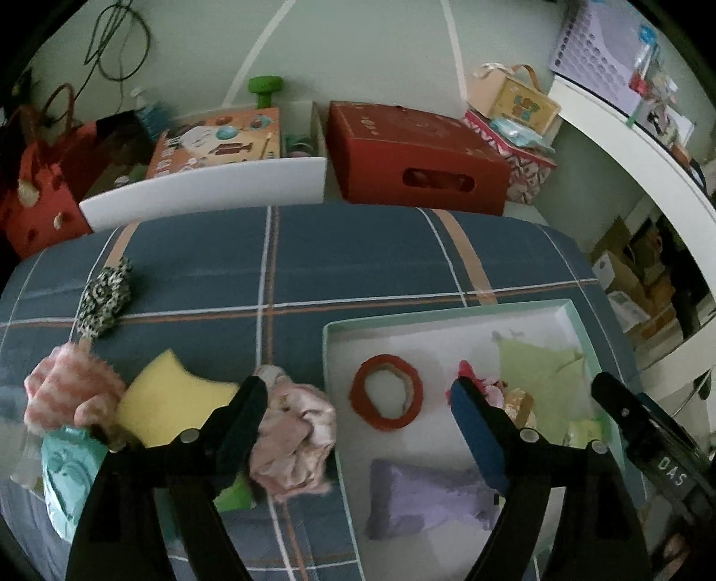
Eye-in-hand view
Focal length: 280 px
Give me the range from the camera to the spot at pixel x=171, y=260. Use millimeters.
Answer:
247 millimeters
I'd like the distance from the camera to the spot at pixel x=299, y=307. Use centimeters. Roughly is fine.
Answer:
24 centimeters
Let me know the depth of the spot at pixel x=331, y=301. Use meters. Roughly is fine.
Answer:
0.25 meters
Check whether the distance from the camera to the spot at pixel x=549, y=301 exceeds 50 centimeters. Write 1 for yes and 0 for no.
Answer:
0
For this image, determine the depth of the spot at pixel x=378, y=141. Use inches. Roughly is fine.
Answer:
14 inches
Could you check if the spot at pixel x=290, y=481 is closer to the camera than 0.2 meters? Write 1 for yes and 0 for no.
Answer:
1
